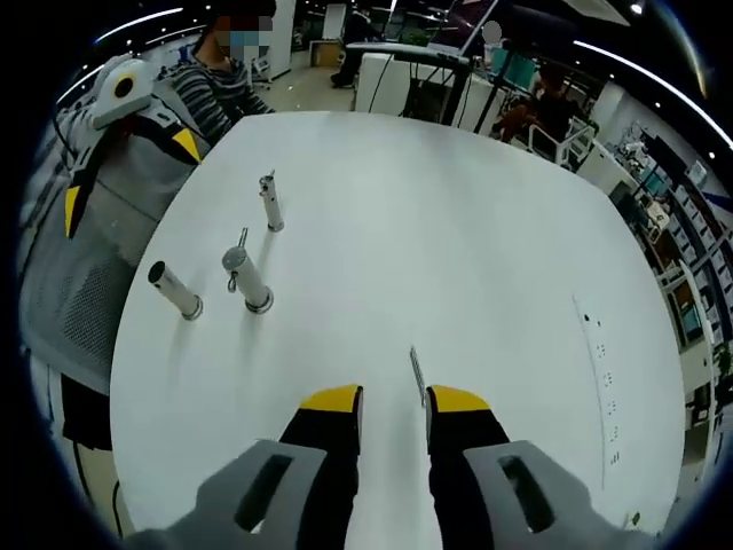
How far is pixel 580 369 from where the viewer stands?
20.3cm

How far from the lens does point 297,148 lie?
32.8cm

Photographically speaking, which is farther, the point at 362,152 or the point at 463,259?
the point at 362,152

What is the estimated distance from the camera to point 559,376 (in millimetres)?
196

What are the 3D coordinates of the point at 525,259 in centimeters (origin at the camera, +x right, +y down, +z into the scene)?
(18.6, -2.7, 27.6)

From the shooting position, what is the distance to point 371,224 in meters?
0.260

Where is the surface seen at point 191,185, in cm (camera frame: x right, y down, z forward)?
(-28.5, -14.3, 26.1)

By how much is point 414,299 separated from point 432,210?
130mm

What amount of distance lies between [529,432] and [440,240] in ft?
0.740

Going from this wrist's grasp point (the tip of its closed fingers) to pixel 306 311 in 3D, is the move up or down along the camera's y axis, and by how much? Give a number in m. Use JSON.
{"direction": "up", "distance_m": 0.036}

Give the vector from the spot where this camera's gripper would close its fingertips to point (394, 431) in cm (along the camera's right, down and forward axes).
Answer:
(0.6, 5.1, 3.2)

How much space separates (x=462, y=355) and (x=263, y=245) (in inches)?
8.50

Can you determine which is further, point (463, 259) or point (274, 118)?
point (274, 118)

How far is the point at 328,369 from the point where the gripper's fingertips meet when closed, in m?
0.067

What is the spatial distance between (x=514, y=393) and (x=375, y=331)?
5.65 inches

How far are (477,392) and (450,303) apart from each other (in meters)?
0.087

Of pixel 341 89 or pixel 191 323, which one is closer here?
pixel 191 323

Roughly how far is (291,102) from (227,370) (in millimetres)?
3178

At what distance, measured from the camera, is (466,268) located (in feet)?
0.816

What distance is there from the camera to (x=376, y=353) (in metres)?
0.188

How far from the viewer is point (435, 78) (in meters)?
1.306

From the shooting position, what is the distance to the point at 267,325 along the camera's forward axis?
0.184 m

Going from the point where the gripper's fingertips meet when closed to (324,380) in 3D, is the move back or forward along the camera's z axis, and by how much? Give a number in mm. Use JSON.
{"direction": "forward", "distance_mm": 44}

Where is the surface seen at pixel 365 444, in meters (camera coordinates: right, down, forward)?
(-0.012, 0.120, 0.149)

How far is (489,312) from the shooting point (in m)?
0.225

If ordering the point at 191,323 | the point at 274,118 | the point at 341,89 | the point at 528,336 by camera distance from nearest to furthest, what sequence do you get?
the point at 191,323, the point at 528,336, the point at 274,118, the point at 341,89

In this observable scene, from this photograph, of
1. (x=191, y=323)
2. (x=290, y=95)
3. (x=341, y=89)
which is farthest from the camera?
(x=341, y=89)
